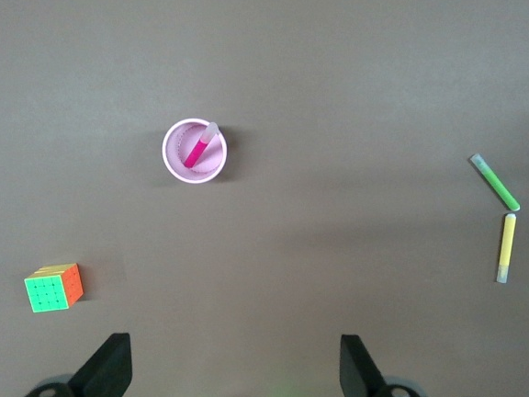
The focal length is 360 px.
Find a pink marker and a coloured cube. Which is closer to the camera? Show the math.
Pink marker: pixel (211, 130), depth ≈ 48.6 cm
Coloured cube: pixel (54, 287), depth ≈ 57.4 cm
Compare the depths: 48.6 < 57.4
Closer to the camera: pink marker
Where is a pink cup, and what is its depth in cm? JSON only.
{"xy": [178, 153], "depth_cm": 56.8}
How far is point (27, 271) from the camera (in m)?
0.63
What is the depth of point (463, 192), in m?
0.63
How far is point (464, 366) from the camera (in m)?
0.71
